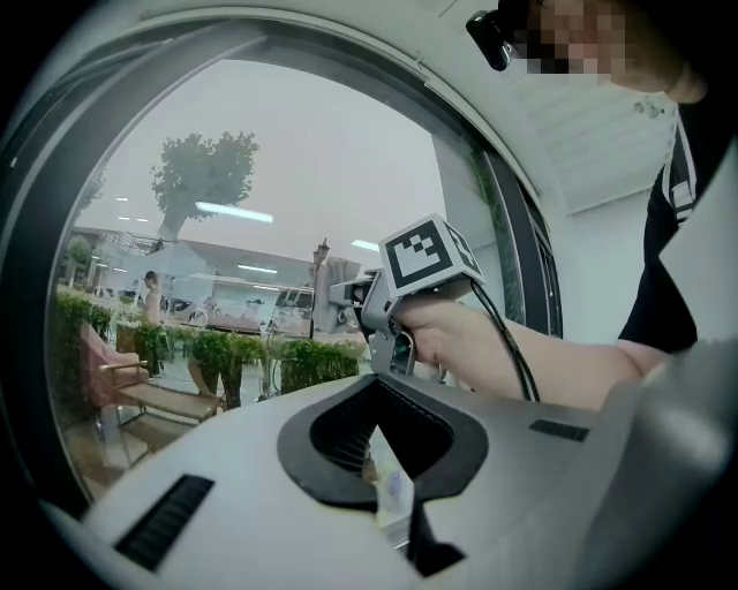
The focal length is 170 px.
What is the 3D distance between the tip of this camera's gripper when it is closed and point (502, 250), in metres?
1.09

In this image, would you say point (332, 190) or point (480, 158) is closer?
point (332, 190)

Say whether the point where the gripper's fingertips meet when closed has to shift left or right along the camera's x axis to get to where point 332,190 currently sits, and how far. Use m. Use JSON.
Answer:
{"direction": "left", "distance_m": 0.132}

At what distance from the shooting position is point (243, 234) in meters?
0.39

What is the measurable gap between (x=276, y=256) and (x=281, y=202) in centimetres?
16.4

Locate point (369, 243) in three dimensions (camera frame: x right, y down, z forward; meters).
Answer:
(-0.003, -0.159, 0.553)

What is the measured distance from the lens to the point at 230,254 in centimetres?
39.1

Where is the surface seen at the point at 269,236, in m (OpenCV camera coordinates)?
(-0.276, -0.153, 0.425)

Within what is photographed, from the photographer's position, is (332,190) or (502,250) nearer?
(332,190)

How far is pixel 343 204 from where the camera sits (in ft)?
1.73

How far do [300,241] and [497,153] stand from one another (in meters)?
1.45

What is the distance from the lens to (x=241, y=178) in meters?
0.38

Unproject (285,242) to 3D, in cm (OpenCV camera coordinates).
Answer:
(-23.6, -14.0, 44.6)

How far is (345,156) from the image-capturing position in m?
0.55

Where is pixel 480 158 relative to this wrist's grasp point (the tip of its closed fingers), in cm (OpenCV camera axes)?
(82.1, -107.0, 88.2)

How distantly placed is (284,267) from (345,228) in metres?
0.22

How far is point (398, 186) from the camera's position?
637mm

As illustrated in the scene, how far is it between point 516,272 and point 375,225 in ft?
2.66

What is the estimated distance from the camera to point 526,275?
0.74 meters

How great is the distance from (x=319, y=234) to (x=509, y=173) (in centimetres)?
125.8

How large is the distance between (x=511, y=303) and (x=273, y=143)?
49.54 inches

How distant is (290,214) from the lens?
0.45 meters

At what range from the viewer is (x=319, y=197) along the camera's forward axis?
499 mm
